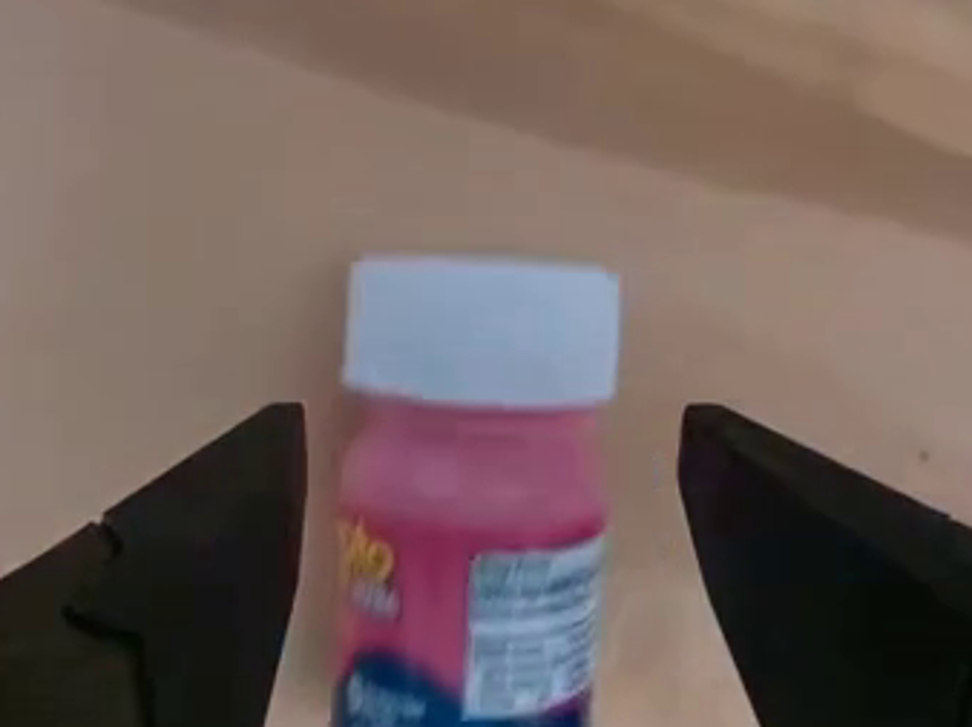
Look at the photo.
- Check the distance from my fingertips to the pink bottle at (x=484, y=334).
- 1.3 cm from the fingertips.
